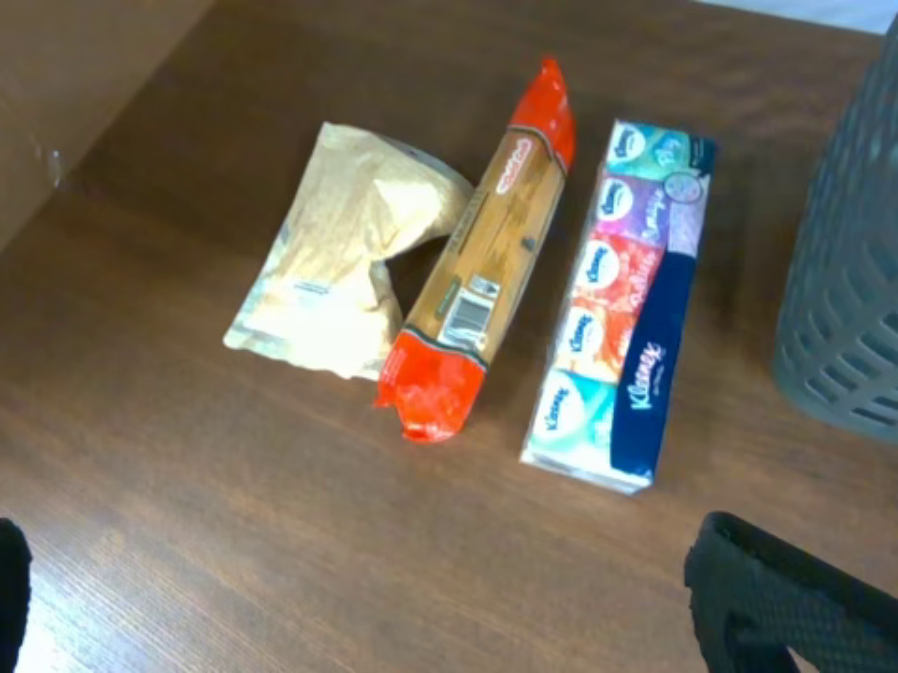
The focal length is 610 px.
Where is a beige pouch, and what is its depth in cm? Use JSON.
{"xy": [382, 197], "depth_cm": 46.8}
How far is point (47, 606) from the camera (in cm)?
41.1
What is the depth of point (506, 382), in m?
0.44
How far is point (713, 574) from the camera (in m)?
0.09
